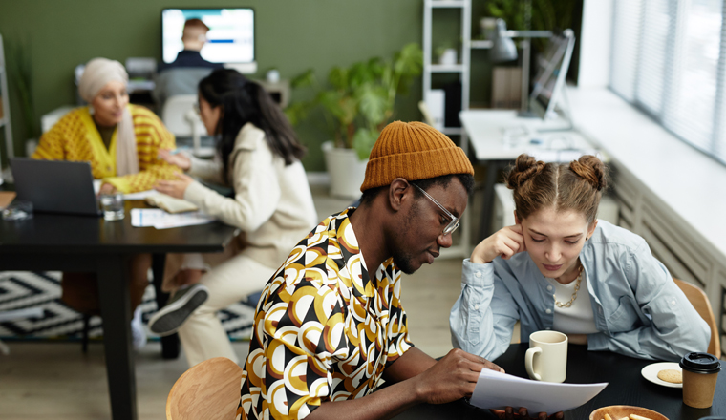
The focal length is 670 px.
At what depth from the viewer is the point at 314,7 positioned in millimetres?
5367

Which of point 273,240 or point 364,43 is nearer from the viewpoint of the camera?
point 273,240

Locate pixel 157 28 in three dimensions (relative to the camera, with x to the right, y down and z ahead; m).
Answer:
(-1.67, -1.47, 5.40)

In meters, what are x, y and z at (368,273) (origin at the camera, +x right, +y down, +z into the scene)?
(0.01, 0.12, 1.22)

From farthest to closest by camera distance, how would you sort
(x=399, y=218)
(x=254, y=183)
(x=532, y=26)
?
(x=532, y=26) → (x=254, y=183) → (x=399, y=218)

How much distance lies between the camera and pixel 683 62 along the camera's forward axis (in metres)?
3.42

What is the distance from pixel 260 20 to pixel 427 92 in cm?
147

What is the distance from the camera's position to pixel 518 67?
5.39 metres

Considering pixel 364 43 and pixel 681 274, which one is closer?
pixel 681 274

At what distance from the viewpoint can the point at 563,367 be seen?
4.12 ft

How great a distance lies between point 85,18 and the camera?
5.38 meters

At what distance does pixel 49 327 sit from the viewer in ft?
10.2

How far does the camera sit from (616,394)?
4.06 feet

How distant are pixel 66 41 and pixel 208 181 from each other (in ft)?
11.3

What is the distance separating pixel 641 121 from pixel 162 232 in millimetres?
2841

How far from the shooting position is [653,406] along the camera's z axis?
1191 millimetres

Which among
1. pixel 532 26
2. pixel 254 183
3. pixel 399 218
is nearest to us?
pixel 399 218

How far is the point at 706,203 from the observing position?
7.70ft

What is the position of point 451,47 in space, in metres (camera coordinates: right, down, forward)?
(0.72, -1.32, 5.43)

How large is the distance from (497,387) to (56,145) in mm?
2429

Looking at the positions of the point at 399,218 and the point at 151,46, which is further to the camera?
the point at 151,46

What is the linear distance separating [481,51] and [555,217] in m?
4.37

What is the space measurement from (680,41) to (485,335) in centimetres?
268
